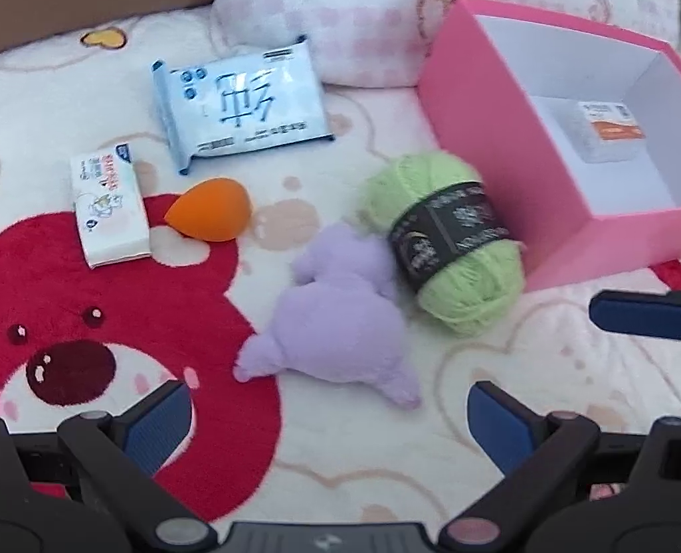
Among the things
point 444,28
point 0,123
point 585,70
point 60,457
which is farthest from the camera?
point 585,70

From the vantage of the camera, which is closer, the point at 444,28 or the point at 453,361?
the point at 453,361

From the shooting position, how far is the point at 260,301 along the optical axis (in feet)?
0.98

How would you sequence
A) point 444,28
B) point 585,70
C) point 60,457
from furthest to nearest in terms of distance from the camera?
point 585,70 > point 444,28 > point 60,457

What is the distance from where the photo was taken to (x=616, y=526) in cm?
5.5

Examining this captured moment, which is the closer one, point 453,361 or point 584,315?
point 453,361

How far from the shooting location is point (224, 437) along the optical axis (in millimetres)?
257

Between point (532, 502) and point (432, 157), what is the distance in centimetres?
25.4

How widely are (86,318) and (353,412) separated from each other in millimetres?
166

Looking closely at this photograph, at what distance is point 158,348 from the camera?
0.878ft

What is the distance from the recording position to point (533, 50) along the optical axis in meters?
0.39

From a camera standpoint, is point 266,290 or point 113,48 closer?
point 266,290

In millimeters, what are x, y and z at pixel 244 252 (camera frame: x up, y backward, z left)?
(15, -311, 61)

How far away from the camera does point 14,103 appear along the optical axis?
0.30 meters

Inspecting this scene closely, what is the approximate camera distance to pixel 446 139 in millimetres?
378

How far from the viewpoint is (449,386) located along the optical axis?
0.985ft

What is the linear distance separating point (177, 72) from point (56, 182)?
11.1 cm

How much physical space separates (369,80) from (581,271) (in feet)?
0.74

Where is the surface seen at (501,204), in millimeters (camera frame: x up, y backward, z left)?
(49, -323, -109)

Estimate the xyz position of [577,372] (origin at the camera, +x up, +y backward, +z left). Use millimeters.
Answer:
(-69, -324, -170)

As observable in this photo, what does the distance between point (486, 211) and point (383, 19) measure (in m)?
0.19

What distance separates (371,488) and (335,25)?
321 millimetres

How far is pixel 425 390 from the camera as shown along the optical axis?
296 millimetres
